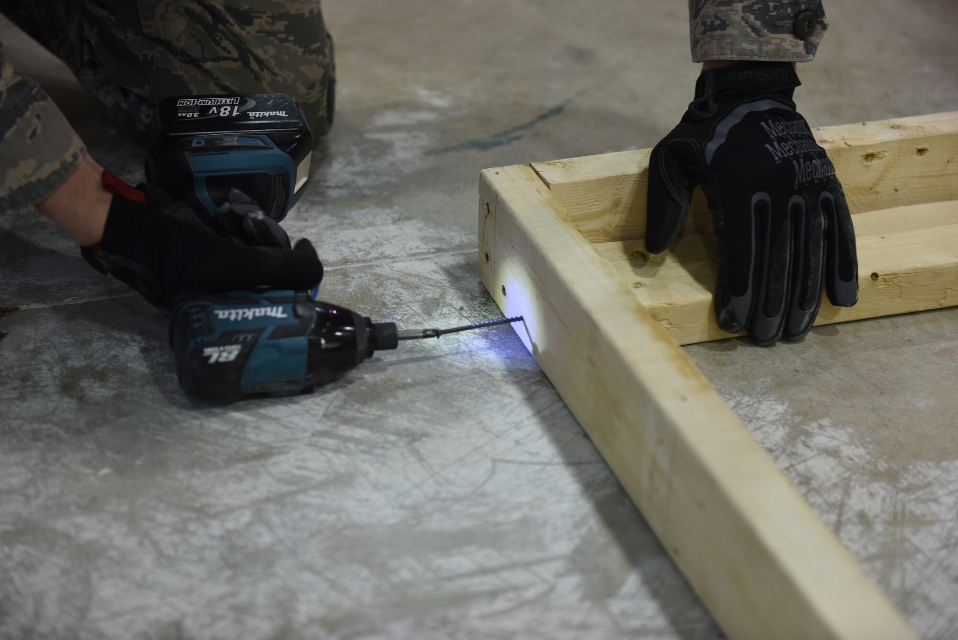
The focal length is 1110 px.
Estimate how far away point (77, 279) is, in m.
0.88
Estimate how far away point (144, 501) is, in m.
0.68
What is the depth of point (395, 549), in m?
0.66
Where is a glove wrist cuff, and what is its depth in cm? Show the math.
Pixel: (749, 78)
Edges: (695, 82), (797, 75)
Span in the image = sqrt((797 - 695)^2 + (82 - 75)^2) = 102 px
Actual span ≈ 7.8 cm
Depth = focal length * actual span / span in the image = 1110 * 7.8 / 102 = 84.9 cm
